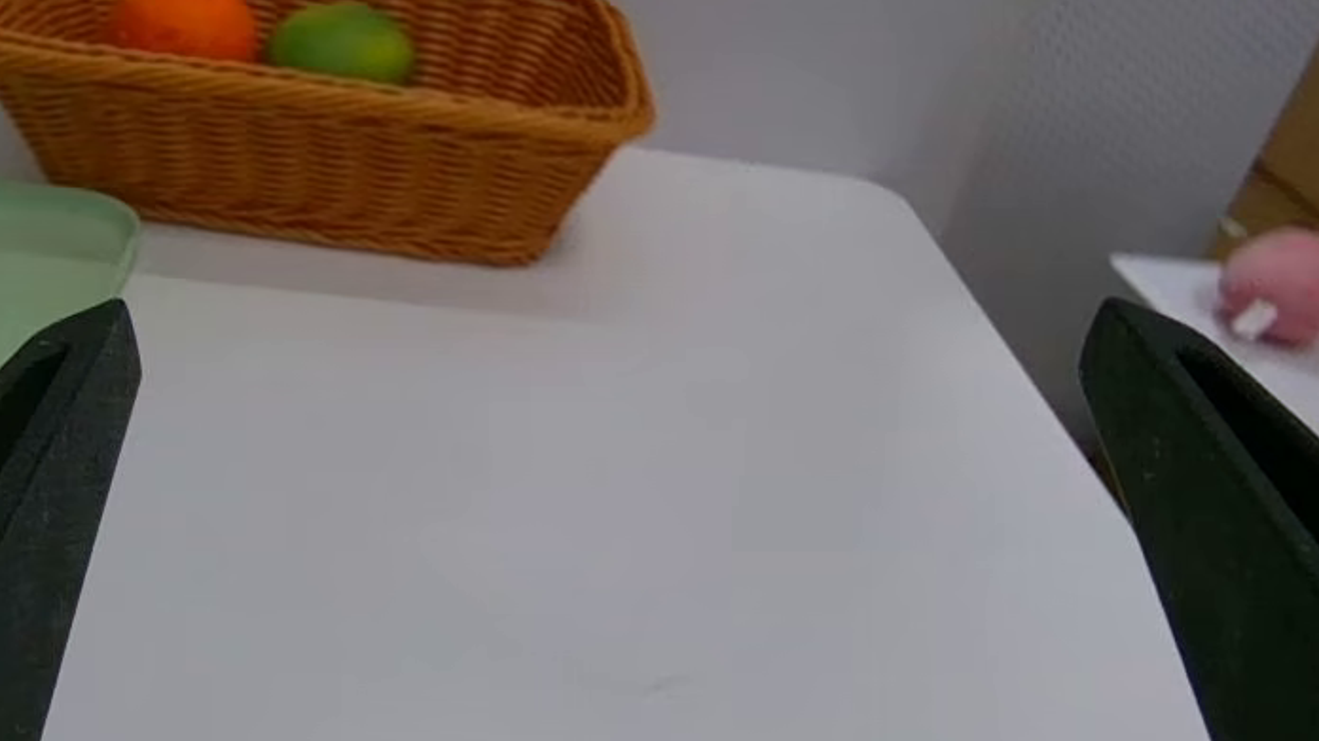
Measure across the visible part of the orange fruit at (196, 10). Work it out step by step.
True span ≈ 6.0 cm
Endpoints: (118, 1), (252, 17)
Span in the image = √((252 − 118)² + (17 − 1)²) = 135 px
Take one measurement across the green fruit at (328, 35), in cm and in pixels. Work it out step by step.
True span ≈ 6.3 cm
Endpoints: (277, 28), (412, 48)
Span in the image = √((412 − 277)² + (48 − 28)²) = 136 px
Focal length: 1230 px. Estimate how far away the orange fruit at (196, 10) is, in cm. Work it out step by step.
Depth = focal length × true span / span in the image = 1230 × 6.0 / 135 = 54.7 cm
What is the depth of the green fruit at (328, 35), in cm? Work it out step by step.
Depth = focal length × true span / span in the image = 1230 × 6.3 / 136 = 57.0 cm
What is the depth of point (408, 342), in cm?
49.5
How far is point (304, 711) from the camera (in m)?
0.338
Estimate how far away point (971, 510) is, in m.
0.463
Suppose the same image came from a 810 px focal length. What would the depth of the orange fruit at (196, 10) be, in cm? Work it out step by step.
Depth = focal length × true span / span in the image = 810 × 6.0 / 135 = 36.0 cm
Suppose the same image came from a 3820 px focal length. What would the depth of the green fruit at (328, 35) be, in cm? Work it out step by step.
Depth = focal length × true span / span in the image = 3820 × 6.3 / 136 = 177.0 cm
